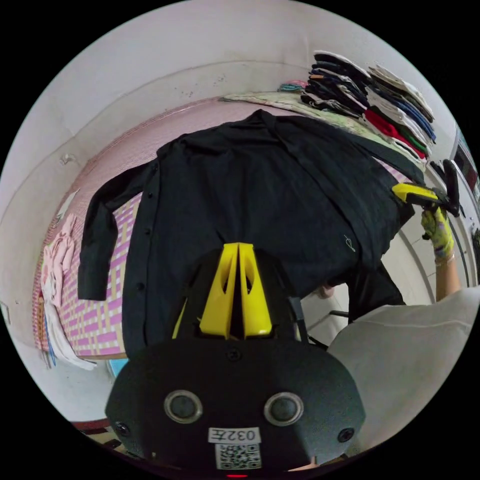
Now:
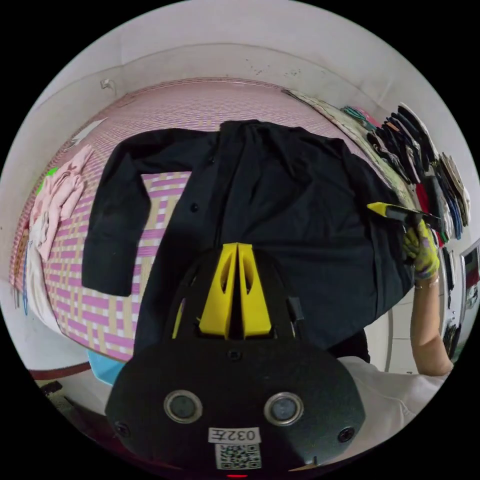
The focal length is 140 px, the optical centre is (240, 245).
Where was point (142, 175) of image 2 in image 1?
[113, 213]
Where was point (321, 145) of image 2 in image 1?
[245, 127]
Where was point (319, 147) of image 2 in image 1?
[244, 129]
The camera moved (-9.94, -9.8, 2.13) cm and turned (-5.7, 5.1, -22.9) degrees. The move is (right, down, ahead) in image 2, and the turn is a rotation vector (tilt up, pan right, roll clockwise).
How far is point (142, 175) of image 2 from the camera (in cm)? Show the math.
Match in image 1: (113, 213)
Lens distortion: too large to triangulate
Depth ≈ 20.5 cm
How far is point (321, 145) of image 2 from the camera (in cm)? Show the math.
Match in image 1: (245, 127)
Lens distortion: too large to triangulate
Depth ≈ 32.7 cm
